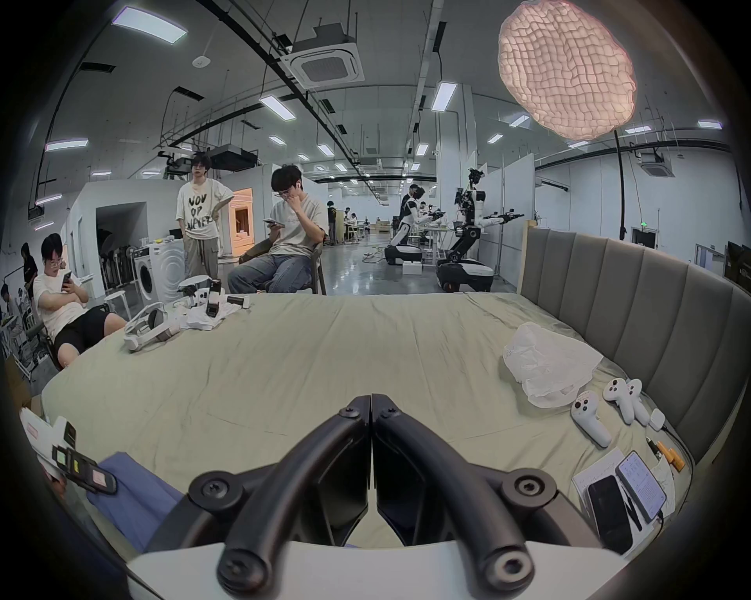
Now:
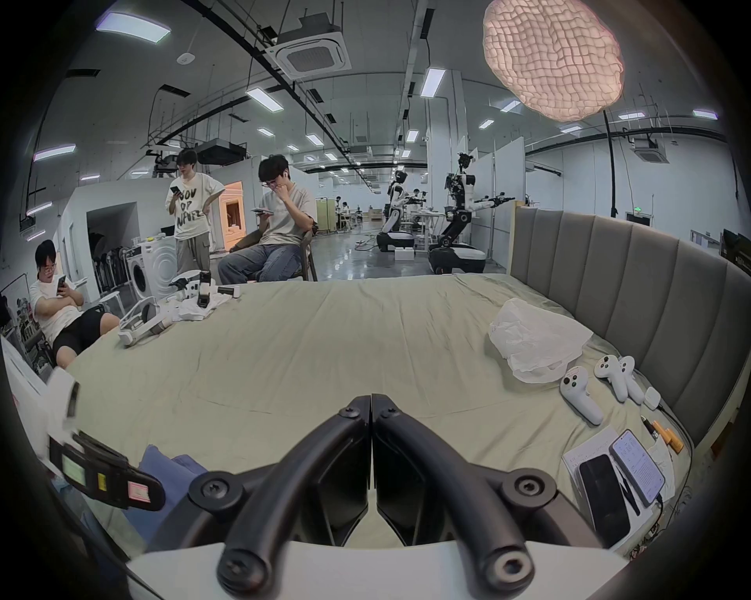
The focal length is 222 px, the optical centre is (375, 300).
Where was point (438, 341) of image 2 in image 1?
[454, 364]
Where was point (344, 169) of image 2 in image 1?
[353, 180]
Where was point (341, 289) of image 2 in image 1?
[353, 305]
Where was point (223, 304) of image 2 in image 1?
[233, 314]
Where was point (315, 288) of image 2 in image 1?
[326, 303]
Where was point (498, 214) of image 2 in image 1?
[506, 231]
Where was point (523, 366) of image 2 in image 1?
[538, 391]
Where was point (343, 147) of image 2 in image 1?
[353, 159]
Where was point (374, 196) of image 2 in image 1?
[382, 208]
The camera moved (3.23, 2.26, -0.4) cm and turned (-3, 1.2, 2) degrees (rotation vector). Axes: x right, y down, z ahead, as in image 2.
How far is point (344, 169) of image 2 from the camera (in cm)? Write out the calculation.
Same point in image 1: (353, 180)
Lens distortion: too large to triangulate
Estimated depth ≈ 664.0 cm
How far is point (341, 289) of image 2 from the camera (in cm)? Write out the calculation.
Same point in image 1: (353, 305)
Lens distortion: small
With the camera's turn undone = (353, 305) rotated by (3, -1.2, -2) degrees = (348, 294)
Disparity in x = 348 - 341 = 7 px, too small to triangulate
Estimated depth ≈ 91.0 cm
